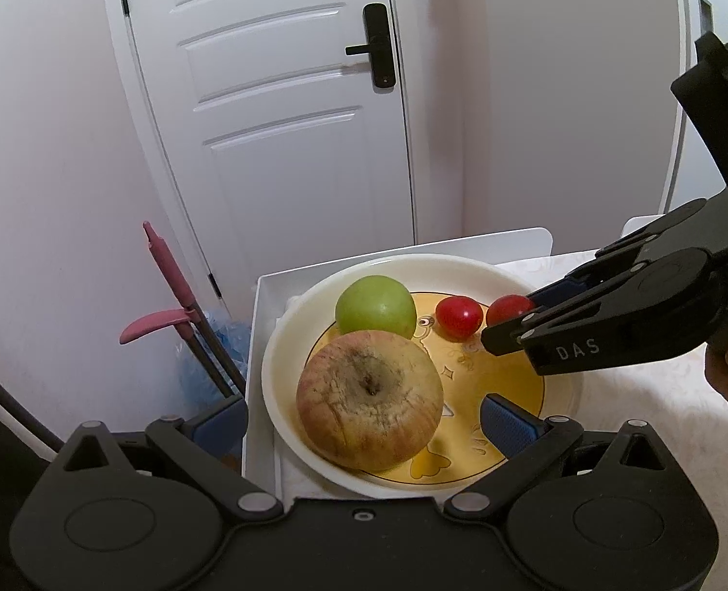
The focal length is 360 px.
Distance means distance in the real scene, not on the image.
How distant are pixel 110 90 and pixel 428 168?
3.435 ft

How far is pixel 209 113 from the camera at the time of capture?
927mm

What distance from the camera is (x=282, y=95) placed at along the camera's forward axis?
3.090 ft

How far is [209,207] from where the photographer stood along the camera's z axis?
1.11m

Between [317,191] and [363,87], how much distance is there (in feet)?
1.23

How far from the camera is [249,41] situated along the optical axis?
81.9 cm

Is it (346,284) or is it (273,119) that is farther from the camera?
(273,119)

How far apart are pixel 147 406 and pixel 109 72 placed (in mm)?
946

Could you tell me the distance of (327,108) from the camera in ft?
3.25

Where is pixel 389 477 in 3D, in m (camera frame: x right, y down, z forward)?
(0.014, 0.098, 0.179)

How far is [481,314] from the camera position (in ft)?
0.82

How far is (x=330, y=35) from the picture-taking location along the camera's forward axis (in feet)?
2.80

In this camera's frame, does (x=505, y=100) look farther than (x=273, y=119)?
No

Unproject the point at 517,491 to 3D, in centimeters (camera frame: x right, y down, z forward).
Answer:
(3.1, 3.9, 6.0)

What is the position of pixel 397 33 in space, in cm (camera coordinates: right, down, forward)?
(9.8, -78.5, 86.7)

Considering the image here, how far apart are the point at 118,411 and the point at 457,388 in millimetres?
751

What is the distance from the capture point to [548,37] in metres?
0.52

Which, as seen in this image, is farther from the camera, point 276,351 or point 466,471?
point 276,351

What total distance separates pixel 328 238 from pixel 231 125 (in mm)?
521

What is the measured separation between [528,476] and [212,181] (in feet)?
3.92

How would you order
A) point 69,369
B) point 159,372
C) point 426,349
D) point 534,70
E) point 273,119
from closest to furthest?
point 426,349
point 69,369
point 534,70
point 159,372
point 273,119

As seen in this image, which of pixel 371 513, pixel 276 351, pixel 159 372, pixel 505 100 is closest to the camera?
pixel 371 513

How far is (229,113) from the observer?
3.090 feet
